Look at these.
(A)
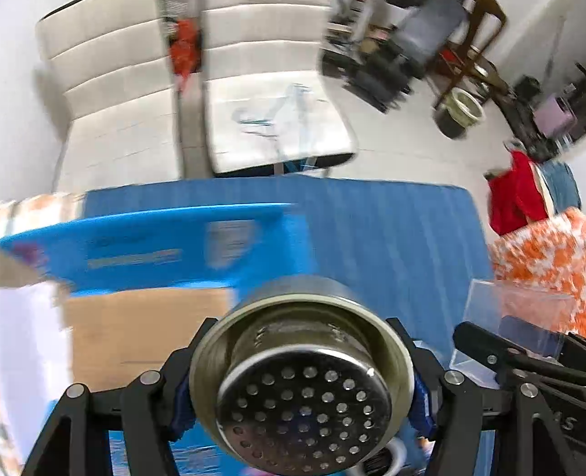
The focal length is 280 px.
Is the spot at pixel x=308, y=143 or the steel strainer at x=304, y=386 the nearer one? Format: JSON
{"result": "steel strainer at x=304, y=386"}
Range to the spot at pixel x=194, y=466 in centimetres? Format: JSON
{"result_cm": 21.8}
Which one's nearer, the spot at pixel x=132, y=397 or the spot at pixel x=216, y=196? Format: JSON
{"result": "spot at pixel x=132, y=397"}
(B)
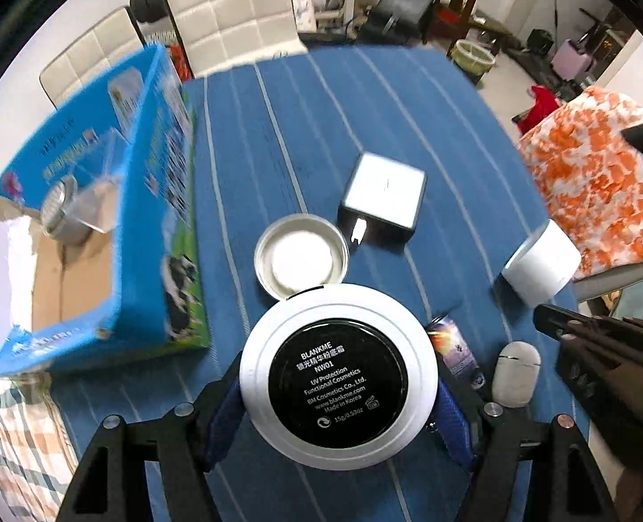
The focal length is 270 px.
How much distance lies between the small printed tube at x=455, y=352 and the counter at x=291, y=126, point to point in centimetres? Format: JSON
{"result_cm": 25.4}
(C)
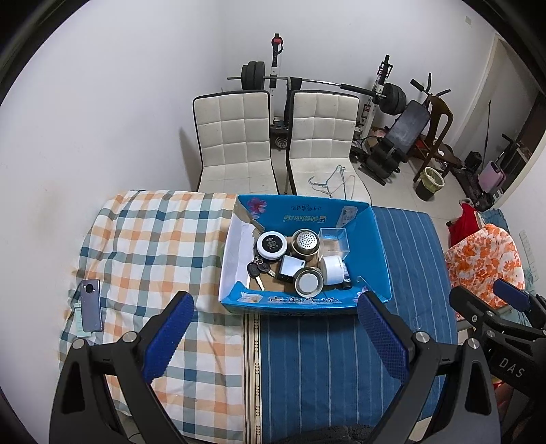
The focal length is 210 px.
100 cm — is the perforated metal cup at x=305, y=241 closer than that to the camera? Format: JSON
{"result": true}
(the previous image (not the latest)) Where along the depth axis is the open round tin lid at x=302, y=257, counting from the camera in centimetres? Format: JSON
{"result_cm": 19.5}
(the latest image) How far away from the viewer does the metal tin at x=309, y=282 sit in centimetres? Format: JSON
{"result_cm": 44.1}
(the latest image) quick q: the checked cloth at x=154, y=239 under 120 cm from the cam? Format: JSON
{"result": true}
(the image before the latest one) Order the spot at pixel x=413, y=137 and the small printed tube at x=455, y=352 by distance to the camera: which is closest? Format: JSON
{"result": "small printed tube at x=455, y=352"}
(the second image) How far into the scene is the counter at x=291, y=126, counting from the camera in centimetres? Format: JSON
{"result_cm": 24.9}
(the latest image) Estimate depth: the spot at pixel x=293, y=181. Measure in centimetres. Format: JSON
{"result_cm": 108.3}
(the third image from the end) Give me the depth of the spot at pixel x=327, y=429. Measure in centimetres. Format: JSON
{"result_cm": 7.3}
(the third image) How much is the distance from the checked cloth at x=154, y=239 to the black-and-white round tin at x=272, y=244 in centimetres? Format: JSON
{"result_cm": 33.8}
